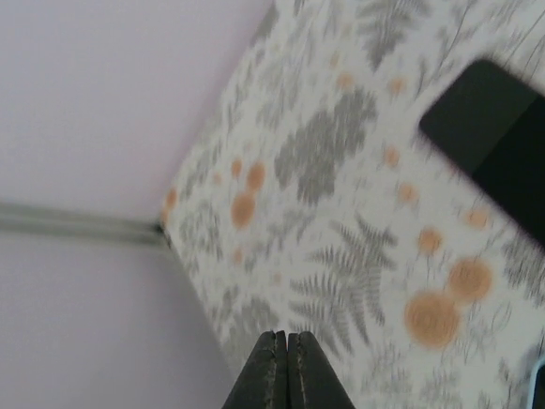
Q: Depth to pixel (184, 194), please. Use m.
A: Approximately 0.554 m.
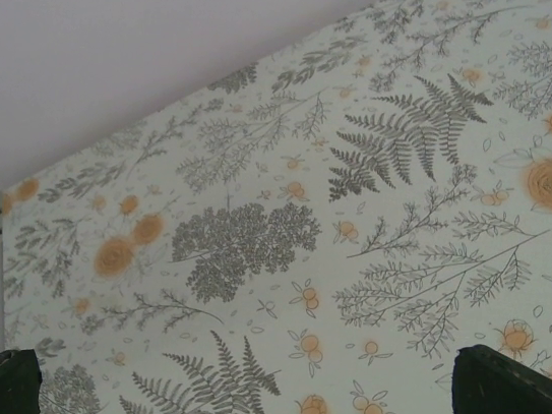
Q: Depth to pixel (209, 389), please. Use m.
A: Approximately 0.319 m.
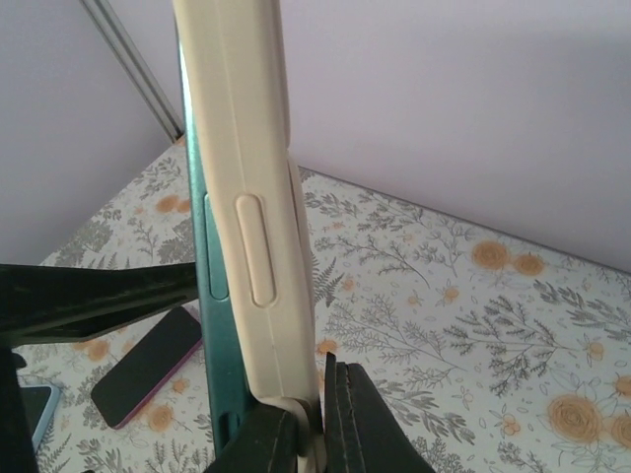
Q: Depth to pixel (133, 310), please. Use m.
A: Approximately 0.145 m.
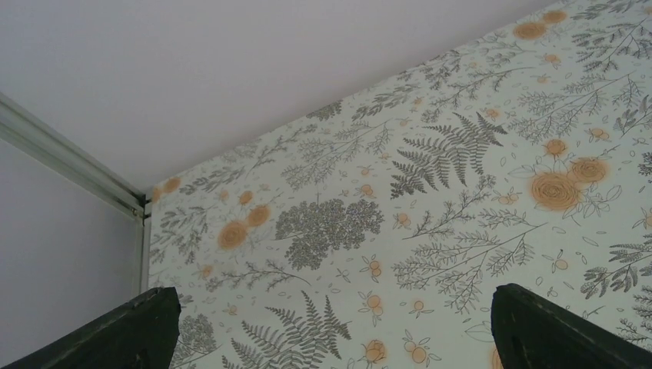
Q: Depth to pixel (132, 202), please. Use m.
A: Approximately 0.521 m.
